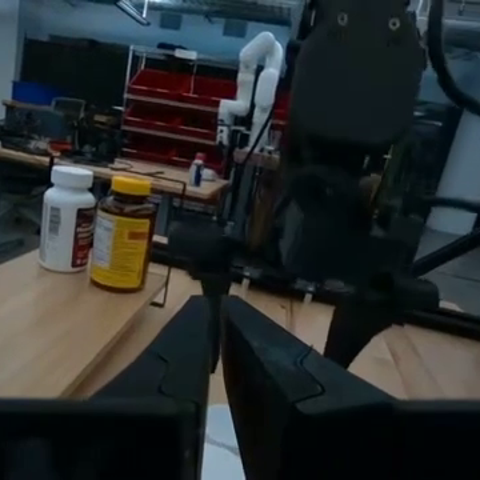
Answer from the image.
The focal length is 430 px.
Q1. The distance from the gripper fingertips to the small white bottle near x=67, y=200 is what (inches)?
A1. My estimate: 17.7 inches.

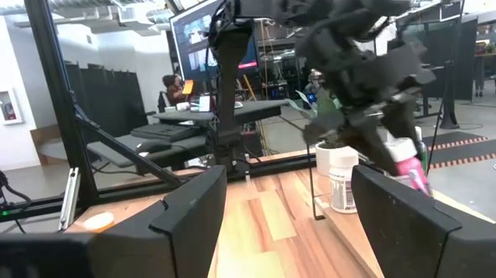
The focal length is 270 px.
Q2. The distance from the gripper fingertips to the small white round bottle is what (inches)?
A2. My estimate: 12.5 inches.

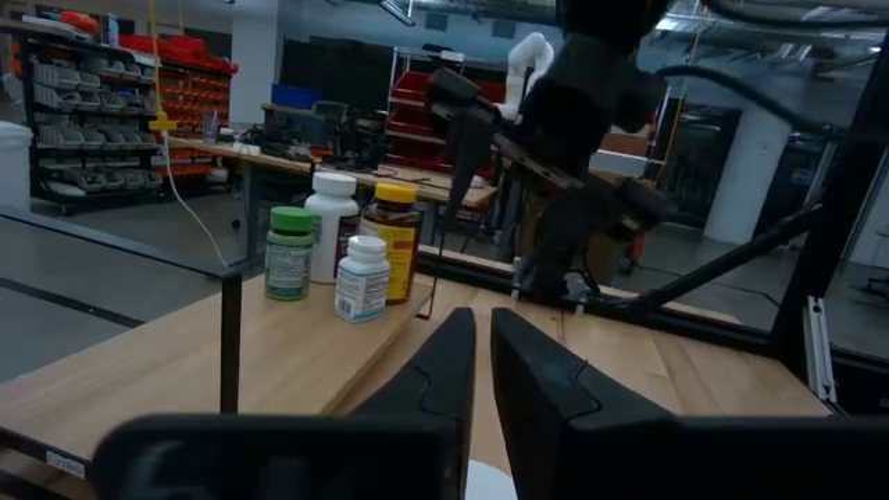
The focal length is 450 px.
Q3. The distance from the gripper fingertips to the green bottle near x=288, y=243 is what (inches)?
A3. My estimate: 15.8 inches.

